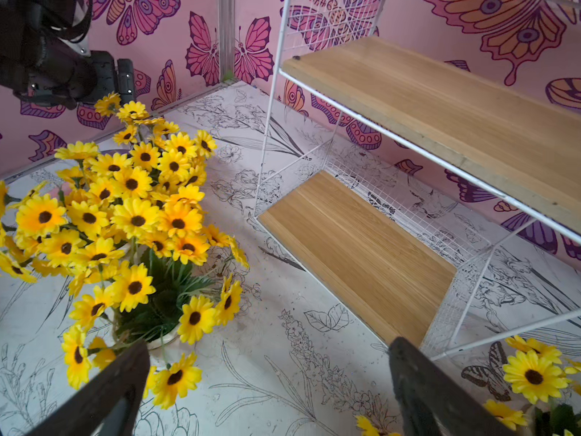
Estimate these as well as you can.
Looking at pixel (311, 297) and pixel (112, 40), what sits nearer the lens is pixel (311, 297).
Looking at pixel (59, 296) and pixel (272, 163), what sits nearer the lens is pixel (59, 296).
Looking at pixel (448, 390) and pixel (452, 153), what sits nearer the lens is pixel (448, 390).
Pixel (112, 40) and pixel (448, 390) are 0.697 m apart.
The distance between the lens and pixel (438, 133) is 0.199 m.
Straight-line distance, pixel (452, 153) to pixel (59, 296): 0.458 m.
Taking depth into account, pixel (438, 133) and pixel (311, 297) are 0.255 m apart.
